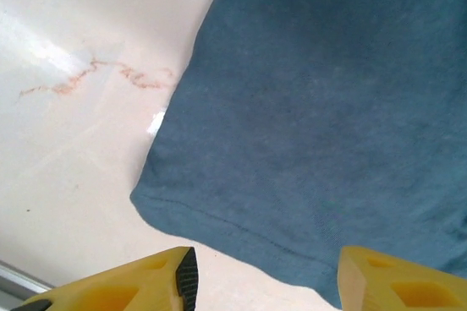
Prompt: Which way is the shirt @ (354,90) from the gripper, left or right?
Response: right

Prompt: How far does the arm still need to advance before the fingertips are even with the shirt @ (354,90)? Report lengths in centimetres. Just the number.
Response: 6.7

